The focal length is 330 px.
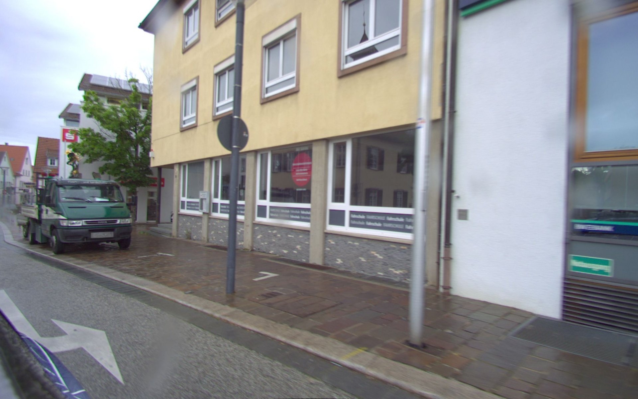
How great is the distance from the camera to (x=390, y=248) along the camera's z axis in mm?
6388

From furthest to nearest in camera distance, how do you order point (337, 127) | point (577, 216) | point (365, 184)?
point (365, 184)
point (337, 127)
point (577, 216)

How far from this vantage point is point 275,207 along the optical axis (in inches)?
368

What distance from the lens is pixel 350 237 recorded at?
7212mm

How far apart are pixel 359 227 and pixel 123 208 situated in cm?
789

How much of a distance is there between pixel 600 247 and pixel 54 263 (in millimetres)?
10842

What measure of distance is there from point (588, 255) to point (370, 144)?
233 inches

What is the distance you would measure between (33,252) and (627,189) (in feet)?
46.3

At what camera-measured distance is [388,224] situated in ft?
21.5

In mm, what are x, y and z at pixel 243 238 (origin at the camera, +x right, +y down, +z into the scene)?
(-2215, 1226, 10389)

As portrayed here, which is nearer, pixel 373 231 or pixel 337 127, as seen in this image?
pixel 373 231

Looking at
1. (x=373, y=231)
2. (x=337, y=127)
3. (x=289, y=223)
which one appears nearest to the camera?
(x=373, y=231)

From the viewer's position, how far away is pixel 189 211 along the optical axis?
45.1ft

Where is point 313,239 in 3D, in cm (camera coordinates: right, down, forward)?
(-2, 97, 796)

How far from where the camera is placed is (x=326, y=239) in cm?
773

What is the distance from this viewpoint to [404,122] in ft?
20.0

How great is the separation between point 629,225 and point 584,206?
548mm

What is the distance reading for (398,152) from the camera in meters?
10.5

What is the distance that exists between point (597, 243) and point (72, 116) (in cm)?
4035

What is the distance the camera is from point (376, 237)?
21.9 ft

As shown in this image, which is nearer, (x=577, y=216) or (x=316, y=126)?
(x=577, y=216)

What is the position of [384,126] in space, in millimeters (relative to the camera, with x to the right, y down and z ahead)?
(1355, -1341, 6404)
